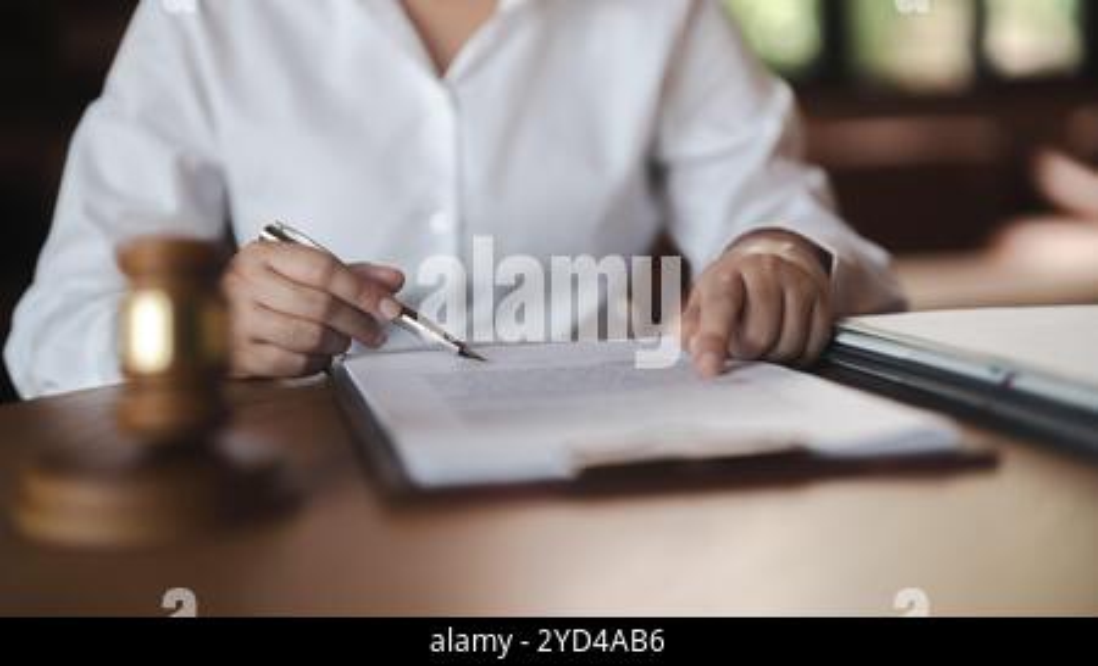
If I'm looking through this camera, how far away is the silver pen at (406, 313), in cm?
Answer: Looks like 104 centimetres.
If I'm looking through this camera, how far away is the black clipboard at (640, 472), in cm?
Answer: Looks like 82 centimetres.
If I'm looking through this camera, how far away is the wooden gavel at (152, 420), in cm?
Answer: Looks like 78 centimetres.
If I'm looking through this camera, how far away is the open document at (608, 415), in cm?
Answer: Looks like 89 centimetres.
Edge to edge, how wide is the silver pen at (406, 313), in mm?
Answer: Something like 12 millimetres.
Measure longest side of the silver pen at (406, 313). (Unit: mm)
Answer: close to 143 millimetres
